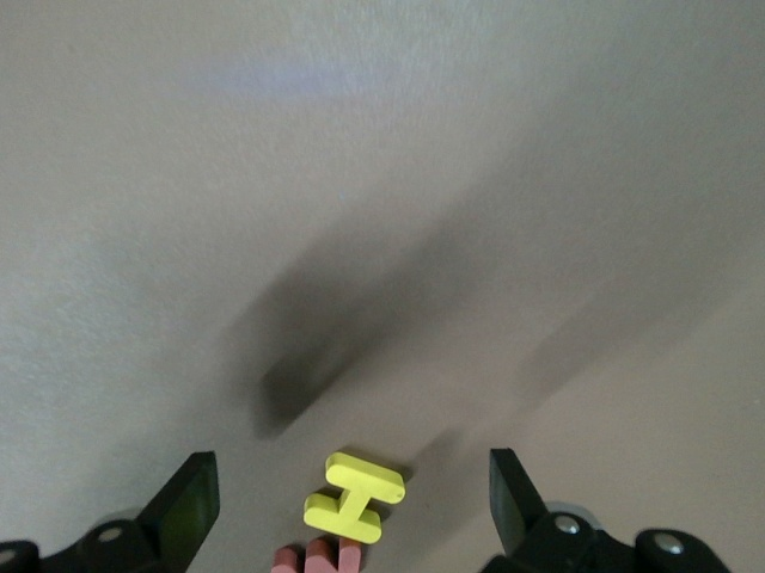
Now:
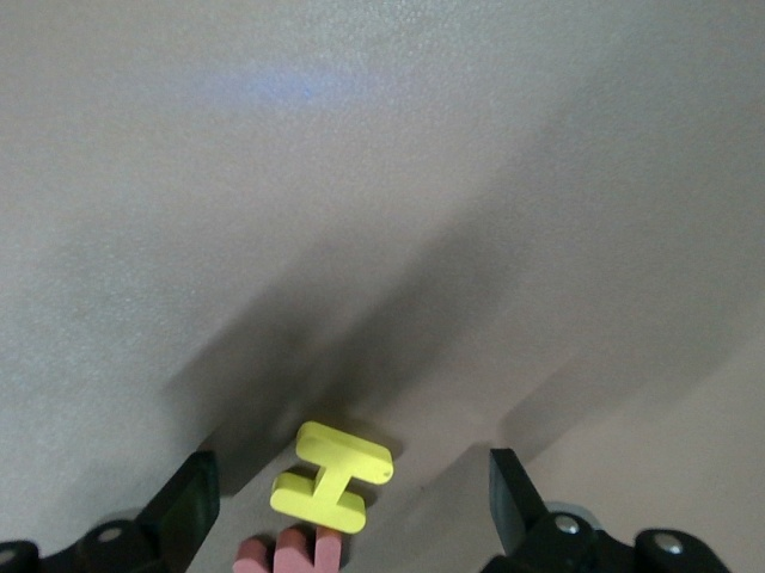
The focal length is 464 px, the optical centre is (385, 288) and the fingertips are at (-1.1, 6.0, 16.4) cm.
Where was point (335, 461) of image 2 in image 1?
[358, 485]
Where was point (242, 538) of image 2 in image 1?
[277, 548]
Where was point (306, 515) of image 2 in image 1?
[332, 528]
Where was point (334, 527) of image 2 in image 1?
[354, 538]
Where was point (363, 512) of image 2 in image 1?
[379, 526]
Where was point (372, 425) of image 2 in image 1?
[387, 455]
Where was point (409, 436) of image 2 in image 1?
[417, 463]
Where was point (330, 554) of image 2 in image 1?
[351, 561]
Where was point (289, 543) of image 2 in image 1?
[317, 552]
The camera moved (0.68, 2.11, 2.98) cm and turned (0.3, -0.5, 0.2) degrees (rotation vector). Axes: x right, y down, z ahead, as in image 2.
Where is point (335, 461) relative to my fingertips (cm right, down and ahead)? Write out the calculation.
In image 1: (358, 485)
Lens distortion: small
Corrected for the turn = (358, 485) rotated by (-0.3, 0.5, -0.2) degrees = (363, 488)
Parallax in x = 363 - 335 = 28 px
Pixels from centre = 363 - 385 = -22 px
Depth = (focal length * move right - pixels from centre * move ahead) / parallax = (464 * 0.68 - (-22) * 2.98) / 28 = (315.52 - (-65.56)) / 28 = 381.08 / 28 = 13.6 cm
Right of the camera = (x - centre x) * depth / focal length = (335 - 385) * 13.6 / 464 = -1.5 cm
Down from the camera = (y - centre y) * depth / focal length = (461 - 288) * 13.6 / 464 = 5.1 cm
From the fingertips = (right, down, depth) - fingertips = (-1.5, 5.1, 13.6) - (-1.1, 6.0, 16.4) = (-0.4, -0.9, -2.8) cm
Between the fingers? maybe
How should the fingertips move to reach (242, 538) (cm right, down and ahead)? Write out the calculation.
In image 1: (277, 548)
Lens distortion: small
Corrected for the turn = (277, 548) rotated by (-0.3, 0.5, -0.2) degrees = (282, 551)
Parallax in x = 282 - 242 = 40 px
Pixels from centre = 282 - 385 = -103 px
Depth = (focal length * move right - pixels from centre * move ahead) / parallax = (464 * 0.68 - (-103) * 2.98) / 40 = (315.52 - (-306.94)) / 40 = 622.46 / 40 = 15.6 cm
Right of the camera = (x - centre x) * depth / focal length = (242 - 385) * 15.6 / 464 = -4.8 cm
Down from the camera = (y - centre y) * depth / focal length = (538 - 288) * 15.6 / 464 = 8.4 cm
From the fingertips = (right, down, depth) - fingertips = (-4.8, 8.4, 15.6) - (-1.1, 6.0, 16.4) = (-3.7, 2.4, -0.8) cm
Between the fingers? no
